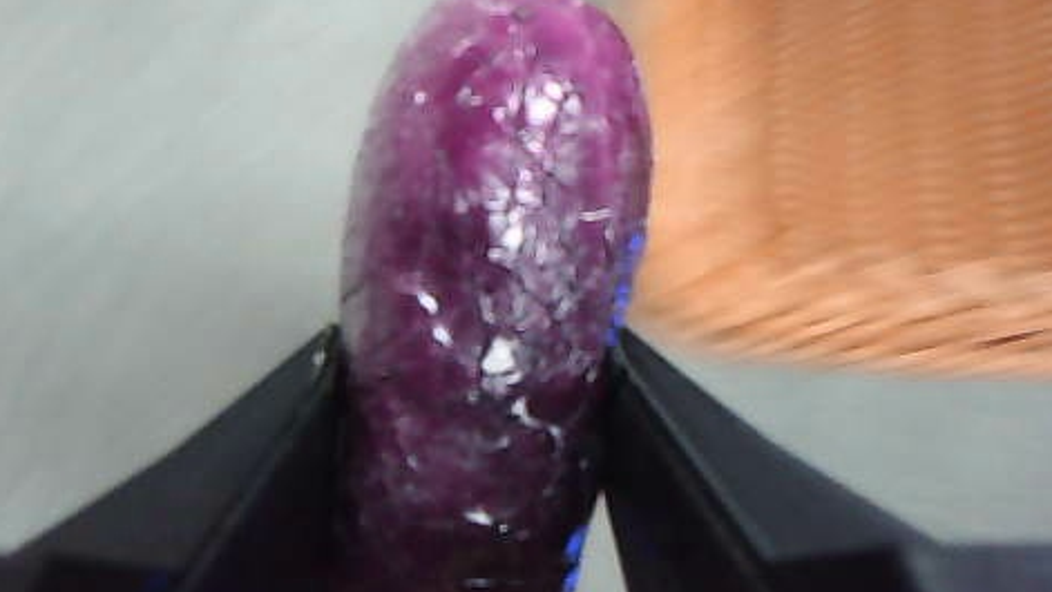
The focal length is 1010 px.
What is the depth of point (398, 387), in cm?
10.5
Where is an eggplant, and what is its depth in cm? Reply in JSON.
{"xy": [496, 262], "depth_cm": 10.1}
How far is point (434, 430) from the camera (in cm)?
10.5
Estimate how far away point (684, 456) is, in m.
0.093
